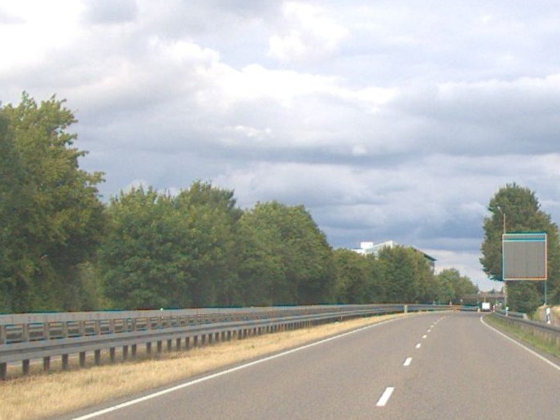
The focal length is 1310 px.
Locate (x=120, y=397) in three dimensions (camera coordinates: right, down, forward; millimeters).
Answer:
(-2390, 2714, 20334)

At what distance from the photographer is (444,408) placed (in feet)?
62.3

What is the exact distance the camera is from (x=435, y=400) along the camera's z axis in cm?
2018

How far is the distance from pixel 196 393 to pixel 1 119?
40.1 metres

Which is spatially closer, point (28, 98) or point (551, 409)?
point (551, 409)

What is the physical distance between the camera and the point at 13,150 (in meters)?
60.8

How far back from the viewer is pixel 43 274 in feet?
223

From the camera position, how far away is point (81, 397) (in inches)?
785

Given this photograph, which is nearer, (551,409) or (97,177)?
(551,409)

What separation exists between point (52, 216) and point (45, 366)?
127 ft

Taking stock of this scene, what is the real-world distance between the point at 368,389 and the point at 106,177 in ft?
146

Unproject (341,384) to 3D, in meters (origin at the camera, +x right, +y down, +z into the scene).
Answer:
(1.12, 3.05, 24.11)

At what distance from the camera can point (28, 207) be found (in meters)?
63.6

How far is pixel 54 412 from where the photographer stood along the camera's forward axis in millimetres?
17592

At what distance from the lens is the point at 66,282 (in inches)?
2852

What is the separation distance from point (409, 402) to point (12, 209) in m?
42.8

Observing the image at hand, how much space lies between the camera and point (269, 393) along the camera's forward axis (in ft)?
71.5

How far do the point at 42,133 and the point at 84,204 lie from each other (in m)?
3.75

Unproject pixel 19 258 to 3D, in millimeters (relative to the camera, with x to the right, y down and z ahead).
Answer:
(-12181, 2244, 64789)

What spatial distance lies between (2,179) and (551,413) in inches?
1803
